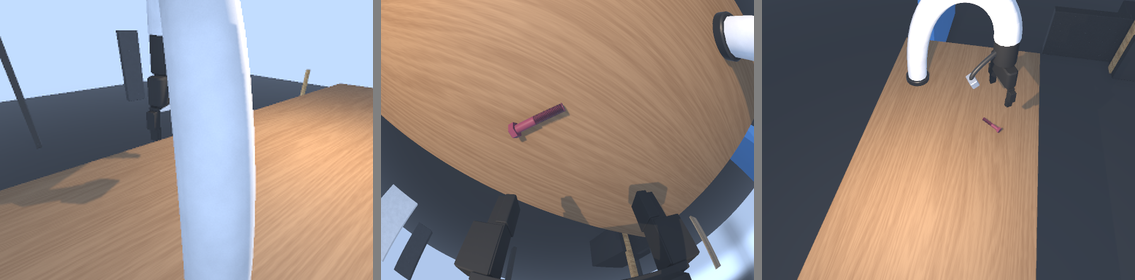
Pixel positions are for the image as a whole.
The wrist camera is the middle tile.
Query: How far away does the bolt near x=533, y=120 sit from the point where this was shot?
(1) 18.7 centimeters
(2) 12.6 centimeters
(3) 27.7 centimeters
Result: 1
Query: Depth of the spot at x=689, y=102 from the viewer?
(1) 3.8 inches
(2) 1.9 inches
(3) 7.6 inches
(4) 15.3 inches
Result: 3
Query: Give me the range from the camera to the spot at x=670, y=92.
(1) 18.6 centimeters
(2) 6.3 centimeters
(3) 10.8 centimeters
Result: 1
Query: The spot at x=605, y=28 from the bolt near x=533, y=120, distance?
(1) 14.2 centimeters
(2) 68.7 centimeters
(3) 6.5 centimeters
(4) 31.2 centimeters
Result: 1
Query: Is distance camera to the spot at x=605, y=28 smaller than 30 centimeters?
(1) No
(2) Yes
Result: 2
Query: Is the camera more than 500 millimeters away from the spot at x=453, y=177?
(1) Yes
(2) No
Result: 1
